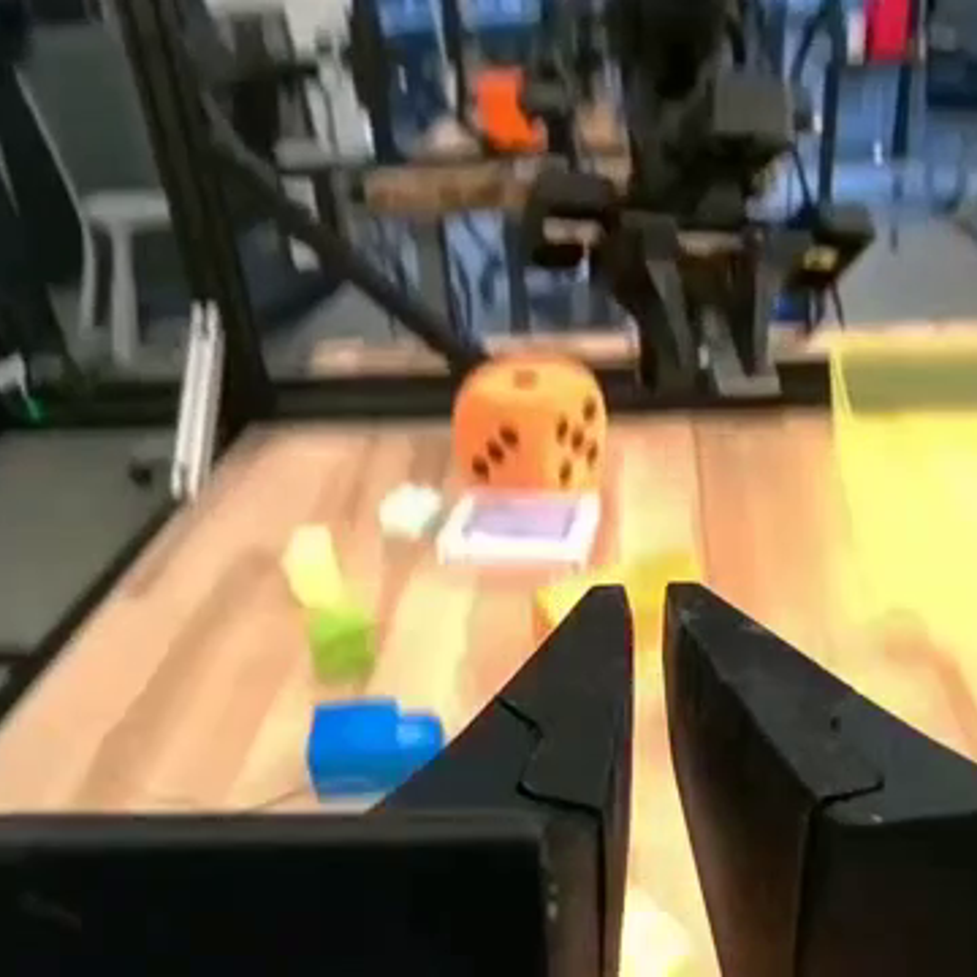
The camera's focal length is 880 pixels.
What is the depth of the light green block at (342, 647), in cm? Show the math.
Actual span ≈ 4.0 cm
Opposite edges: (337, 606), (346, 679)
Span in the image = sqrt((346 - 337)^2 + (679 - 606)^2) = 74 px
Distance = focal length * actual span / span in the image = 880 * 4.0 / 74 = 47.6 cm
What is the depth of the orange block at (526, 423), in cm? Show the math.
Actual span ≈ 10.7 cm
Opposite edges: (454, 423), (606, 423)
Span in the image = 606 - 454 = 152 px
Distance = focal length * actual span / span in the image = 880 * 10.7 / 152 = 61.9 cm
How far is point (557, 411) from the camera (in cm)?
58.7
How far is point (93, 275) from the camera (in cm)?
216.1
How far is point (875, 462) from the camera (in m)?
0.64
